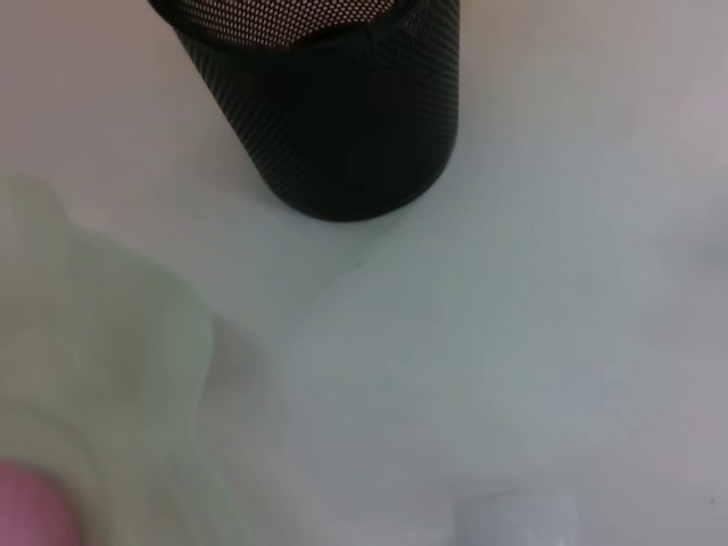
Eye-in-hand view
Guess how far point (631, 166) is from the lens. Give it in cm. 24.6 centimeters
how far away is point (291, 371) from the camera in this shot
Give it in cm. 23.9 centimeters
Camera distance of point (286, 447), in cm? 23.1 centimeters
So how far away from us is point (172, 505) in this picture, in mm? 227 millimeters
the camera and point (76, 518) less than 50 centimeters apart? Yep
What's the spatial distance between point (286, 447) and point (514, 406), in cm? 7.6 centimeters
